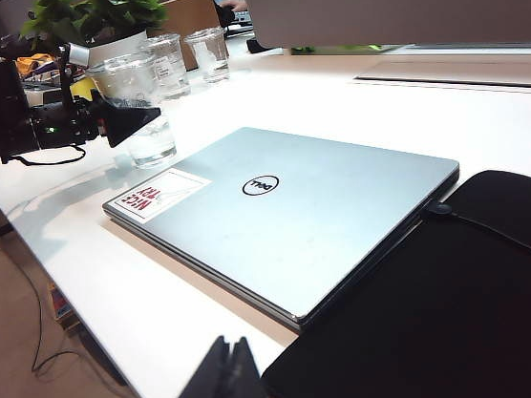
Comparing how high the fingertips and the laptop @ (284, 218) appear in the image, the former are lower.
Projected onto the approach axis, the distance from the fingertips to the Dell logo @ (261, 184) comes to 32 centimetres.
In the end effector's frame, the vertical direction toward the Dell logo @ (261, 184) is down.
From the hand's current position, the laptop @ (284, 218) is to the right.
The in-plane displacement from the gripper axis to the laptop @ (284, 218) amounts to 1 centimetre to the right and 15 centimetres down.
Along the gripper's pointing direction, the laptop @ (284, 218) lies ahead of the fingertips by 25 centimetres.
